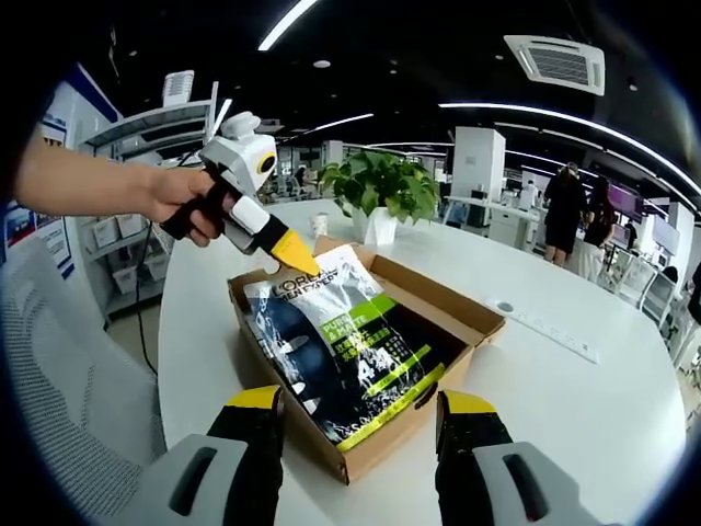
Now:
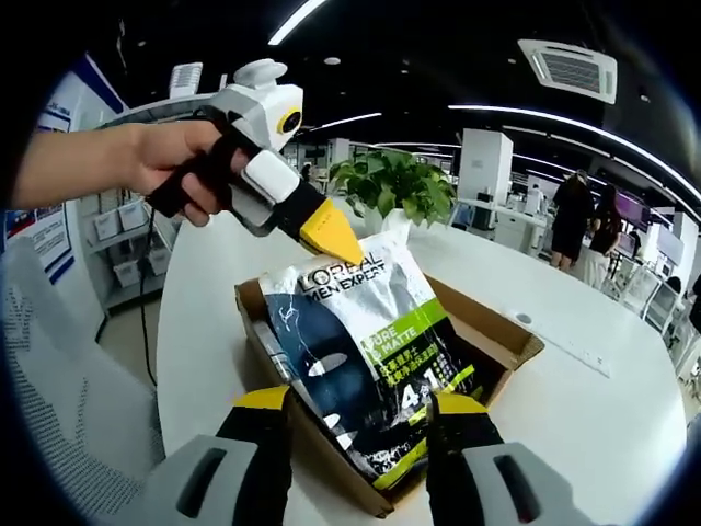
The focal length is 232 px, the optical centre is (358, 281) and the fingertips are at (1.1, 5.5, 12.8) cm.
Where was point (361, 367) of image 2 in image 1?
[321, 346]
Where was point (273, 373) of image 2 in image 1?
[261, 356]
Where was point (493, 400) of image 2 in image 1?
[449, 372]
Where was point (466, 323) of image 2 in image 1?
[440, 310]
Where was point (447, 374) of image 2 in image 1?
[402, 352]
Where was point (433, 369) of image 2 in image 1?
[386, 348]
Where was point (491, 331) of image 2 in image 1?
[465, 316]
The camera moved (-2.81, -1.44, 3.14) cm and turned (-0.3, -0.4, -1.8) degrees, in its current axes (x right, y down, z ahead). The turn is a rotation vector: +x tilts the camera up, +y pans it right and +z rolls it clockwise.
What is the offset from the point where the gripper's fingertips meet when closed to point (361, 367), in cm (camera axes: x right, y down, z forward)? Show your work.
In image 1: (321, 346)
Lens distortion: small
With the camera's turn undone = (321, 346) rotated by (0.3, 0.4, 1.8) degrees = (321, 343)
Parallax in x = 321 - 361 = -40 px
Pixels from centre = 321 - 358 = -37 px
Depth = (focal length · move right - pixels from centre · move ahead) / parallax = (232 · (-2.81) - (-37) · 3.14) / (-40) = (-651.92 - (-116.18)) / (-40) = -535.74 / (-40) = 13.4 cm
Right of the camera ≈ 0.2 cm
Down from the camera ≈ 5.2 cm
Offset = (right, down, depth) - fingertips = (0.2, 5.2, 13.4) - (1.1, 5.5, 12.8) = (-0.9, -0.3, 0.6) cm
Between the fingers? maybe
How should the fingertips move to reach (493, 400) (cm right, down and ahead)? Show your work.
In image 1: (449, 372)
Lens distortion: too large to triangulate
Depth by eye ≈ 13.3 cm
Right of the camera ≈ 9.9 cm
Down from the camera ≈ 8.7 cm
Offset = (right, down, depth) - fingertips = (9.9, 8.7, 13.3) - (1.1, 5.5, 12.8) = (8.8, 3.2, 0.5) cm
Between the fingers? no
